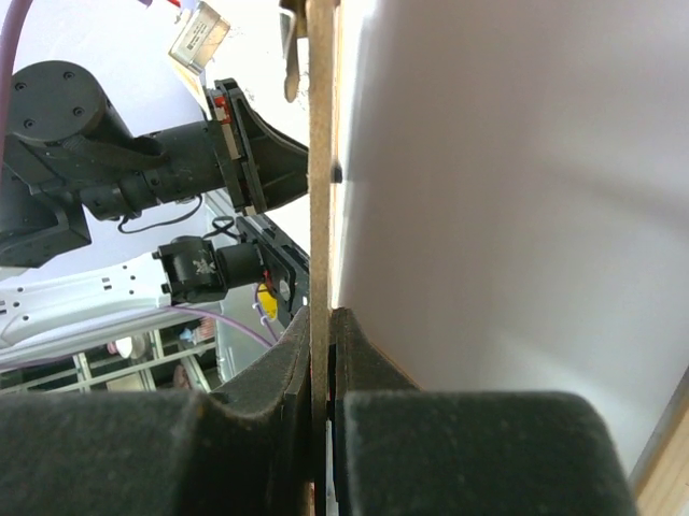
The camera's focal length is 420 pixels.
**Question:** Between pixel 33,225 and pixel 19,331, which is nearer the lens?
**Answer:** pixel 33,225

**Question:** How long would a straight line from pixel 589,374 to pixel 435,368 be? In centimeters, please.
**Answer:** 13.4 centimetres

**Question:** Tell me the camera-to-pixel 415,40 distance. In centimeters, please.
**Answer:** 29.1 centimetres

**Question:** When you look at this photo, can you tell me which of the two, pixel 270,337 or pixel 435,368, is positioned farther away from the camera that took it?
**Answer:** pixel 270,337

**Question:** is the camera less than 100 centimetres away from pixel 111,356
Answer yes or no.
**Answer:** no

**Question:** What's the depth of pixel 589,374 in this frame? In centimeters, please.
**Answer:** 23.7 centimetres

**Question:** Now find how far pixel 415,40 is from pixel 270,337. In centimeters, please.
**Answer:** 51.8 centimetres

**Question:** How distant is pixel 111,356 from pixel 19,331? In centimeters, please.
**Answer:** 243.4 centimetres

